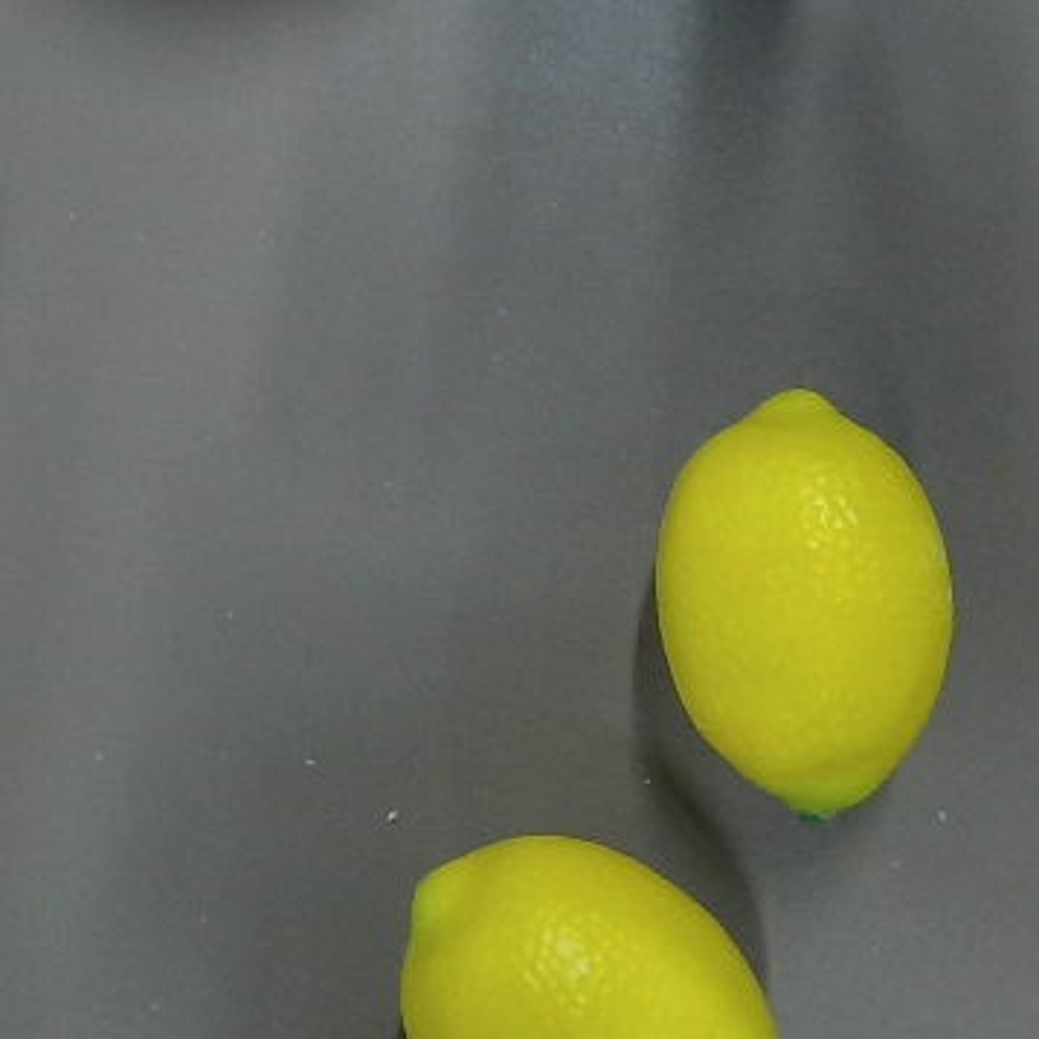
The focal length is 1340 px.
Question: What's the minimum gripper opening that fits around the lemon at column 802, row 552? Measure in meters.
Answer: approximately 0.072m

